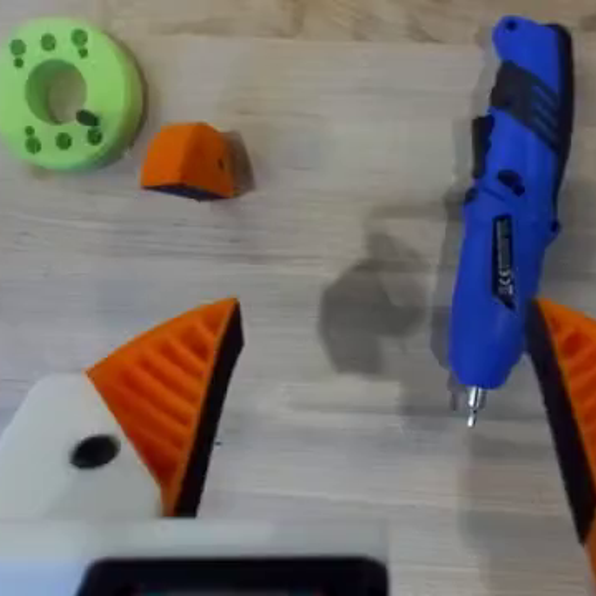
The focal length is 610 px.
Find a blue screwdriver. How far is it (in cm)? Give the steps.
Position in the image: (522, 134)
Edges: (465, 217), (558, 228)
Span in the image = √((558 − 465)² + (228 − 217)²) = 94 px
Real span ≈ 5.3 cm
Distance = focal length × real span ÷ span in the image = 610 × 5.3 ÷ 94 = 34.4 cm
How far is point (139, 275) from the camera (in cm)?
38.1
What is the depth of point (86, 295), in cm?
38.4
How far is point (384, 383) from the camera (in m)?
0.377
